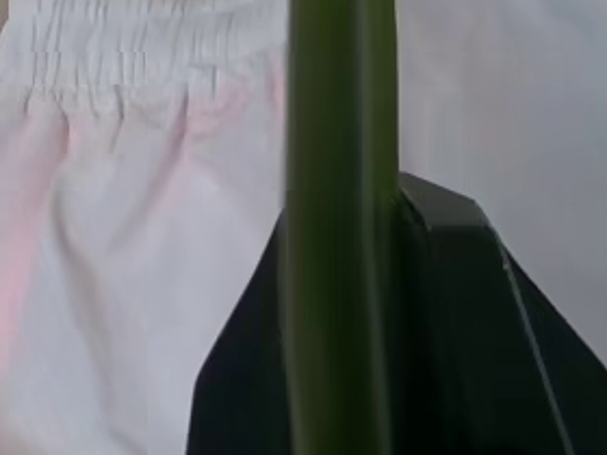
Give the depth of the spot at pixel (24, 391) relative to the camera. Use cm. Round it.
About 21 cm.
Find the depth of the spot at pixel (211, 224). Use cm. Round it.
Approximately 20 cm.
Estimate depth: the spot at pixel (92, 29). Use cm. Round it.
The depth is 21 cm.
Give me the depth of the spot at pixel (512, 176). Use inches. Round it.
Maybe 7 in.
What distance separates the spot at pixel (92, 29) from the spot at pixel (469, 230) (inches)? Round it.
They're about 6 in apart.
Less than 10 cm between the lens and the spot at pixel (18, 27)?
no
